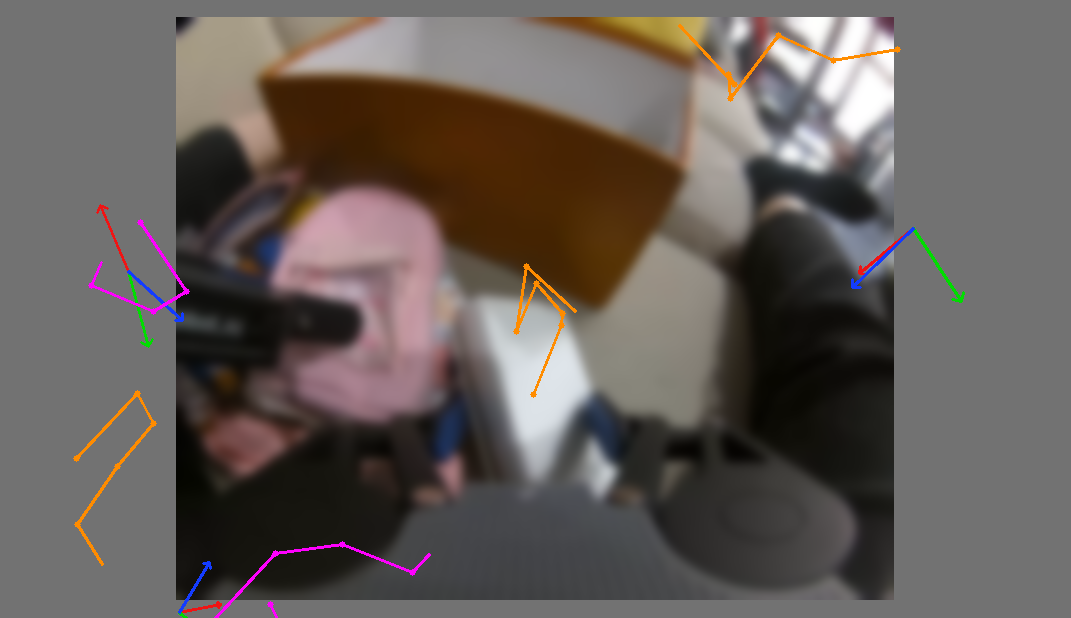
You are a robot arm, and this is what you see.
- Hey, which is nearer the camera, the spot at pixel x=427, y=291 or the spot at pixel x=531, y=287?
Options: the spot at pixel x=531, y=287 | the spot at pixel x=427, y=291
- the spot at pixel x=427, y=291
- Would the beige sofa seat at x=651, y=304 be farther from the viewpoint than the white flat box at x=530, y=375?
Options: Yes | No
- Yes
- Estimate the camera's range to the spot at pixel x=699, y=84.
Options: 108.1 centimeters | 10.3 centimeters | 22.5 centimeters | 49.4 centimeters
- 49.4 centimeters
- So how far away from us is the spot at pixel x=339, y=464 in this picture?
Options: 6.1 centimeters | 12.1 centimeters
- 6.1 centimeters
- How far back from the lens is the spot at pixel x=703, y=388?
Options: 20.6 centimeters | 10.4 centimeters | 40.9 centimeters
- 20.6 centimeters
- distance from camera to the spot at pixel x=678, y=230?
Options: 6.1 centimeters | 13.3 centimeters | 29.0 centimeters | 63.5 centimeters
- 29.0 centimeters
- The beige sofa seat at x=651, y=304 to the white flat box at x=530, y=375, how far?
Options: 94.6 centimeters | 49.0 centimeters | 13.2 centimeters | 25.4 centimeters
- 13.2 centimeters
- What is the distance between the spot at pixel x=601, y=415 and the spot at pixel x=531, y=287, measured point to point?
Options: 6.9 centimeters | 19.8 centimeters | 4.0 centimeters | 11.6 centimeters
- 11.6 centimeters
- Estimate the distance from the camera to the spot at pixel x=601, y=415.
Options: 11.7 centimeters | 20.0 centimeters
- 11.7 centimeters
